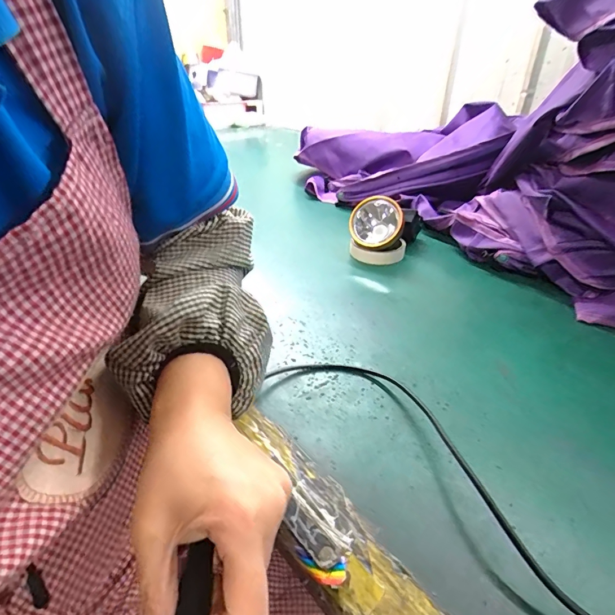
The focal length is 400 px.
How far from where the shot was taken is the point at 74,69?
181 mm

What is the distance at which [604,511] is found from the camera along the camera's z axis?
28.4 cm

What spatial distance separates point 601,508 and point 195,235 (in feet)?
1.19

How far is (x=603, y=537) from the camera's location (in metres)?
0.27

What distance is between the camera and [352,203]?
0.82 metres

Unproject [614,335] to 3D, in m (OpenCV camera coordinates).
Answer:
(0.358, 0.033, 0.464)

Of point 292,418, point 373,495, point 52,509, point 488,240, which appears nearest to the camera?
point 52,509

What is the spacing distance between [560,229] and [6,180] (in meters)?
0.59

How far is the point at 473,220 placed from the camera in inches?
25.33

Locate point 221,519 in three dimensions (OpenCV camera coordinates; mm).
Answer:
(-39, 97, 181)

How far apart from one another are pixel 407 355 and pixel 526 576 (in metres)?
0.22

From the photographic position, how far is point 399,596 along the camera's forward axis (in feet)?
0.76

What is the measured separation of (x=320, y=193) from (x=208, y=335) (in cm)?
68.6

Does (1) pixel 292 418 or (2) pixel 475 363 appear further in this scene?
(2) pixel 475 363

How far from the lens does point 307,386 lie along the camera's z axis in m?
0.39

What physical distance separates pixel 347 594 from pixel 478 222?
571 mm

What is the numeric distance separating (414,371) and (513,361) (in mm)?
110

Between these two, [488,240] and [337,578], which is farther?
[488,240]

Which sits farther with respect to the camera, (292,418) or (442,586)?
(292,418)

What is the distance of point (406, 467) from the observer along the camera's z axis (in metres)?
0.31

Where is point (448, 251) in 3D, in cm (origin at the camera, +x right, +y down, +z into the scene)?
(23.8, -9.3, 66.8)

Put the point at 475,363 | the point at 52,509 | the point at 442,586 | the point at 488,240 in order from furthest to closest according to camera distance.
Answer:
the point at 488,240 → the point at 475,363 → the point at 442,586 → the point at 52,509

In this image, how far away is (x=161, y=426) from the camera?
222mm
